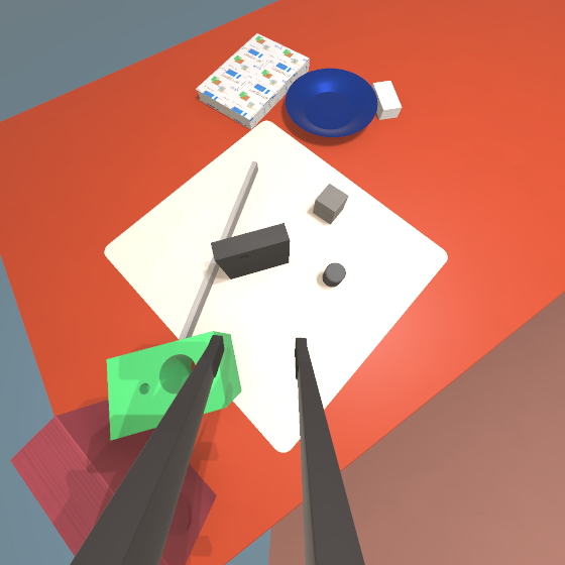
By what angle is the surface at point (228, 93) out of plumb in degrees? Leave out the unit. 90
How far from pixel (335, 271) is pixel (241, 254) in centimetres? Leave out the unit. 12.6
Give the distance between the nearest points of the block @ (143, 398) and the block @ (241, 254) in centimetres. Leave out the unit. 7.9
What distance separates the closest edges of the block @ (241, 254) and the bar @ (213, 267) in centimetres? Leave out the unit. 1.0
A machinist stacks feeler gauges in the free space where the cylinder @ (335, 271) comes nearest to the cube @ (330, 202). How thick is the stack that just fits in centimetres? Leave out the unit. 7.4
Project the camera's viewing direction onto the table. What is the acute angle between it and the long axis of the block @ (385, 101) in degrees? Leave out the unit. 6
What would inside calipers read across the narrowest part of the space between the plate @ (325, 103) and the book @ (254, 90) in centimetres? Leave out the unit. 1.2
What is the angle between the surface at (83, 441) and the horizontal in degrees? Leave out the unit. 90
